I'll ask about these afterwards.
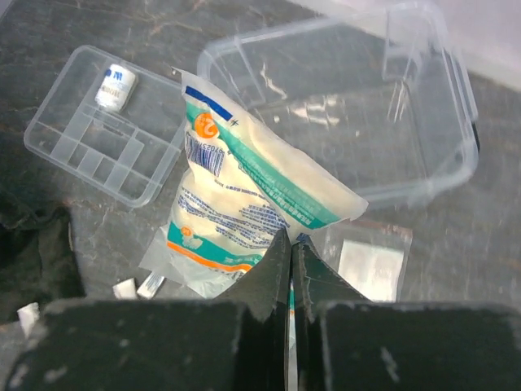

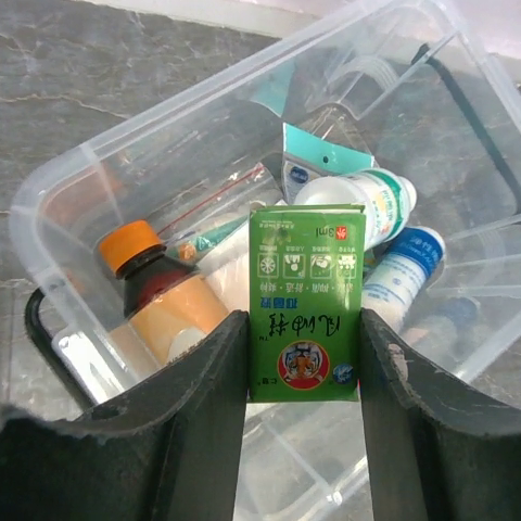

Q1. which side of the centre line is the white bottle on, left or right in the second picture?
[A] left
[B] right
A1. B

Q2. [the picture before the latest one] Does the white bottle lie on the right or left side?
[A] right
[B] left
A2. B

